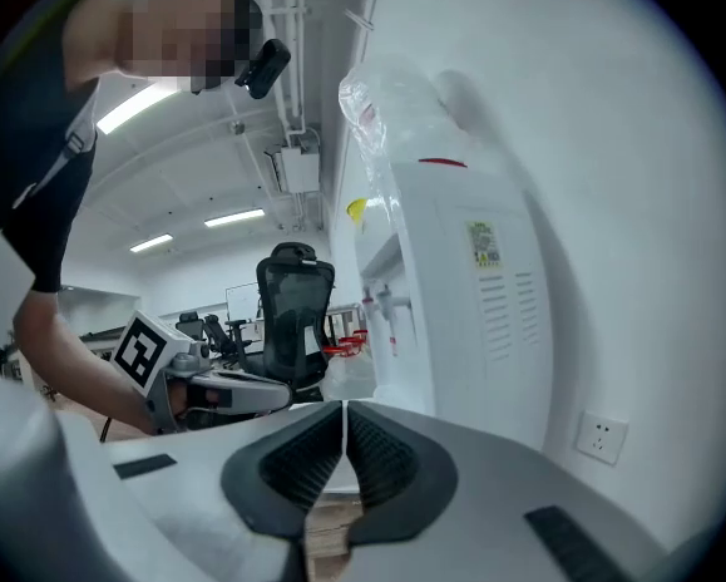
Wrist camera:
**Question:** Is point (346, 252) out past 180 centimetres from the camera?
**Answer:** Yep

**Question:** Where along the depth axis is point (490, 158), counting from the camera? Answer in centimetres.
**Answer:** About 31.4 centimetres.

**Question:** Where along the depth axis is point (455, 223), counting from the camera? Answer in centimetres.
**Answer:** About 23.6 centimetres from the camera.

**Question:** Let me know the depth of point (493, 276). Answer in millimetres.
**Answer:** I'd say 239 millimetres.

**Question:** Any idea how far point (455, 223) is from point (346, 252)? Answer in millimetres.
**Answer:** About 2361 millimetres, straight-line.

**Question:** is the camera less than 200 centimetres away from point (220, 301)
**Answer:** Nope

